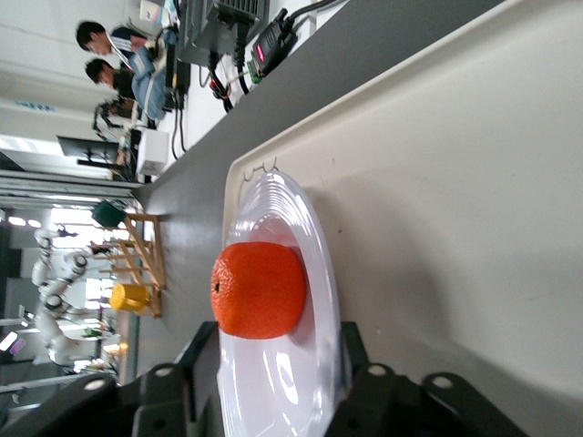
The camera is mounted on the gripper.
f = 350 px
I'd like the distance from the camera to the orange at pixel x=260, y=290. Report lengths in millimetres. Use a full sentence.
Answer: The distance between the lens and the orange at pixel x=260, y=290 is 214mm.
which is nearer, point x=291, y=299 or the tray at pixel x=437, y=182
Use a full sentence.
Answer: Between point x=291, y=299 and the tray at pixel x=437, y=182, the one that comes first in depth is the tray at pixel x=437, y=182.
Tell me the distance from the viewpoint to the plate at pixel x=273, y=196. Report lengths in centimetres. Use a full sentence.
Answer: From the lens, the plate at pixel x=273, y=196 is about 22.6cm away.
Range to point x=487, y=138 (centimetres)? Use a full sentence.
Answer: Measured from the camera, point x=487, y=138 is 13.6cm away.
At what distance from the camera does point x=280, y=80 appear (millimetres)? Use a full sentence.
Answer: Point x=280, y=80 appears at a camera distance of 318mm.
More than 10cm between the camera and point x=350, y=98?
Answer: Yes
